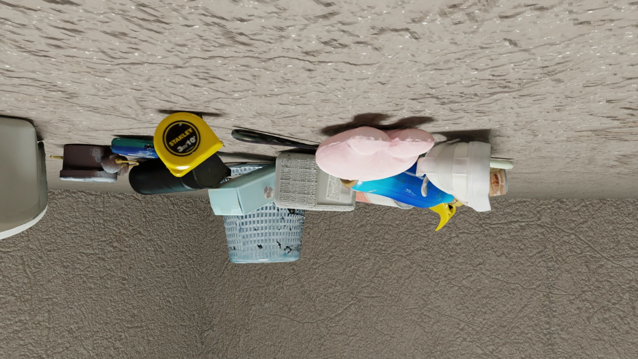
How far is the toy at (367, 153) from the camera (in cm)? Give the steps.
Opposite edges: (318, 146), (429, 150)
Actual size across the line of sight ≈ 12.5 cm
Size in pixels = sqrt((429 - 318)^2 + (150 - 146)^2) = 111 px
Focal length ≈ 460 px
Distance from the camera = focal length * actual size / size in pixels = 460 * 12.5 / 111 = 51.8 cm
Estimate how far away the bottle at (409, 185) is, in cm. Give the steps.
Opposite edges: (351, 188), (454, 198)
Actual size across the line of sight ≈ 15.2 cm
Size in pixels = sqrt((454 - 351)^2 + (198 - 188)^2) = 103 px
Distance from the camera = focal length * actual size / size in pixels = 460 * 15.2 / 103 = 67.9 cm
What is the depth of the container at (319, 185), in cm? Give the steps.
Opposite edges: (274, 192), (354, 192)
Actual size across the line of sight ≈ 12.4 cm
Size in pixels = 354 - 274 = 80 px
Distance from the camera = focal length * actual size / size in pixels = 460 * 12.4 / 80 = 71.3 cm
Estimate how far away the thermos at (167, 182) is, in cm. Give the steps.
Opposite edges: (128, 178), (230, 170)
Actual size across the line of sight ≈ 18.4 cm
Size in pixels = sqrt((230 - 128)^2 + (178 - 170)^2) = 102 px
Distance from the camera = focal length * actual size / size in pixels = 460 * 18.4 / 102 = 83.0 cm
